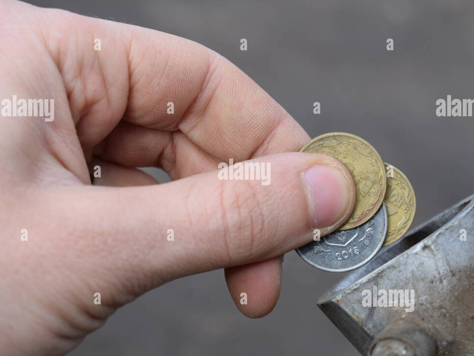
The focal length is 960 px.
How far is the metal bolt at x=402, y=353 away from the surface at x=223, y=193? ~2.0 inches.
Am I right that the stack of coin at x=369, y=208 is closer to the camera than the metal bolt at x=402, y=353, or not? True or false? False.
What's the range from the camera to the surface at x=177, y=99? ~10.5 inches.
